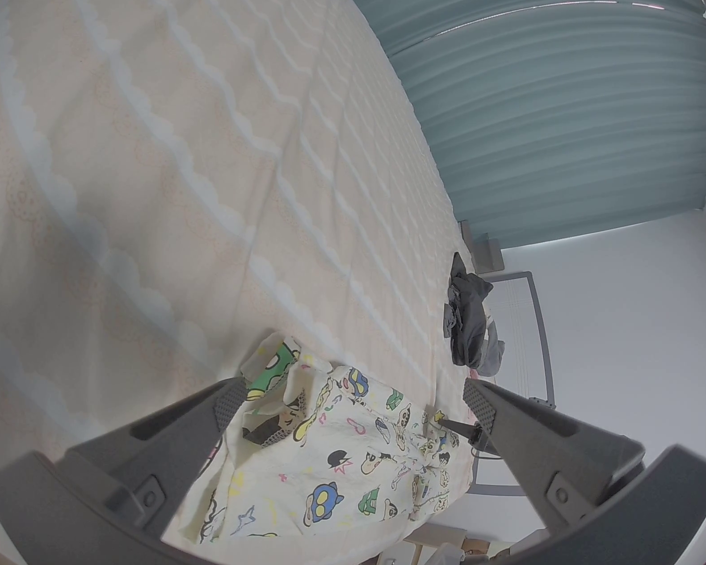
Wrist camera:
- How far does the spot at (445, 116) lie from the point of view of this shot? Tell me briefly.
- Approximately 43.2 inches.
- Which has the larger depth value, the spot at (550, 214) or the spot at (458, 273)? Tell me briefly.
- The spot at (550, 214) is the more distant one.
- Which would the camera see as farther away: the spot at (262, 300) or the spot at (308, 435)? Tell me briefly.
- The spot at (262, 300), by depth.
- What distance separates the spot at (211, 361) from the camera? Tell me briefly.
- It's roughly 5.1 inches from the lens.
